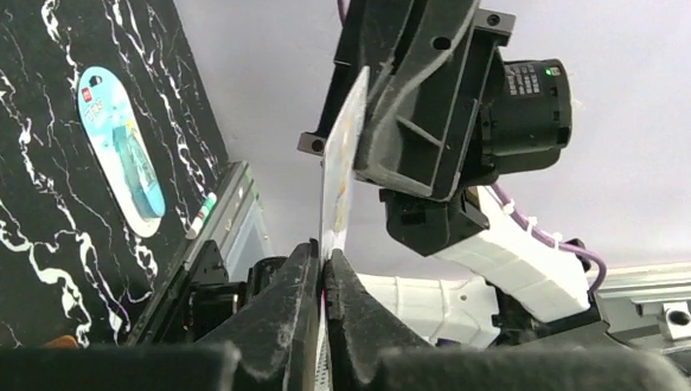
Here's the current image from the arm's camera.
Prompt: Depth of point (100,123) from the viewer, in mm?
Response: That's 452 millimeters.

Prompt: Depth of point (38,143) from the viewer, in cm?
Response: Estimated at 37.7 centimeters.

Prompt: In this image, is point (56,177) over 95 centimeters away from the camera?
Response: No

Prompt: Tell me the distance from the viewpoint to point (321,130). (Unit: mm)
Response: About 258 millimeters.

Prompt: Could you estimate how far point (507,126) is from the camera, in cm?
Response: About 30.9 centimeters from the camera.

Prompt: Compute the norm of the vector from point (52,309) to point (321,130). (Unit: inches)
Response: Around 10.3 inches.

